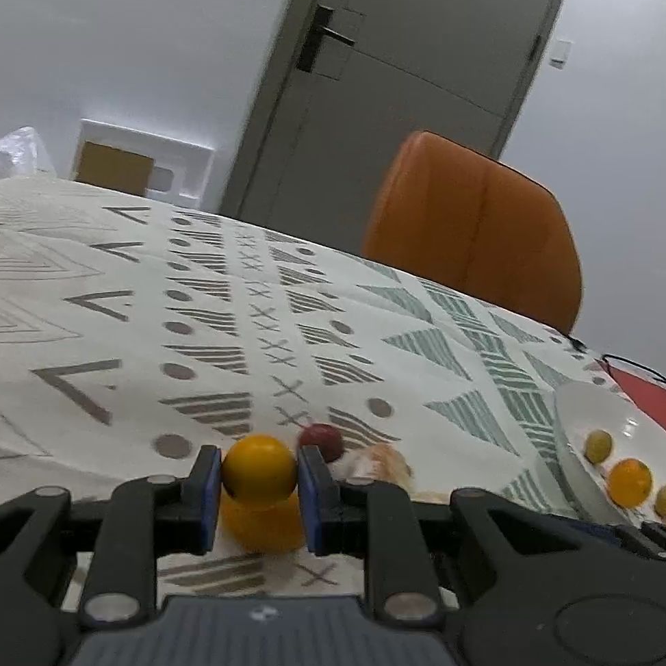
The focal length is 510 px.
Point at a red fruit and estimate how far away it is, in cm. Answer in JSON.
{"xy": [333, 443], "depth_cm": 25.0}
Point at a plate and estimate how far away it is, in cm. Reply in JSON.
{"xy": [584, 406], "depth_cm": 36.5}
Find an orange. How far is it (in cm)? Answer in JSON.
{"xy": [630, 478], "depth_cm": 28.9}
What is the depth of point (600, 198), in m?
1.139
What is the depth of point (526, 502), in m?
0.279
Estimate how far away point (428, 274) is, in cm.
79.1
